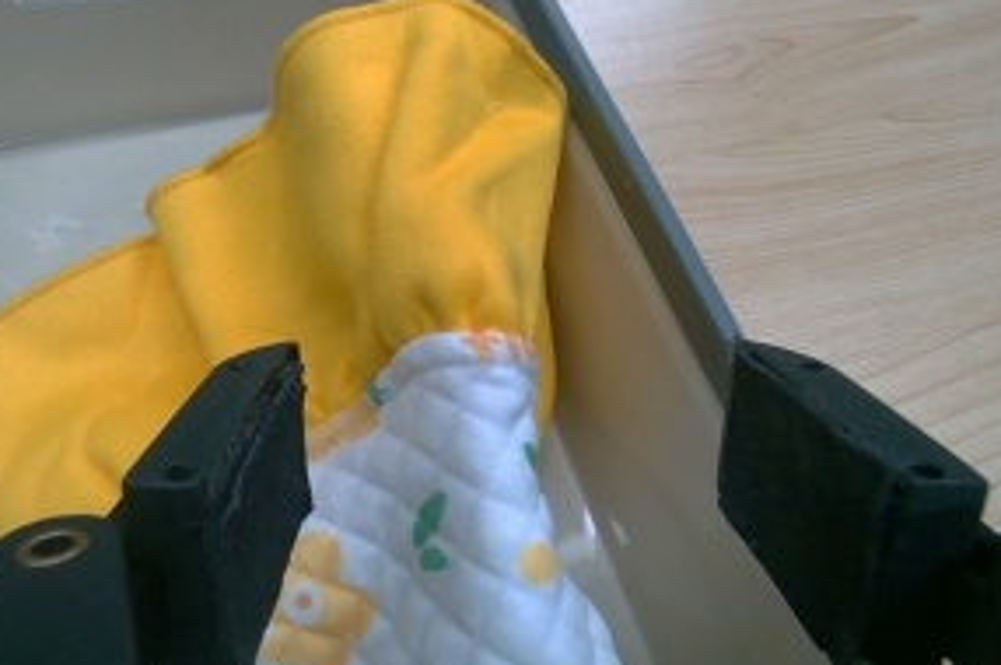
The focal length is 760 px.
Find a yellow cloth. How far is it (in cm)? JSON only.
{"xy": [348, 239], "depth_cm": 15.2}
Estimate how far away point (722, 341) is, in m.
0.149
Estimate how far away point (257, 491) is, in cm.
8.1
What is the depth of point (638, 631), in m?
0.204
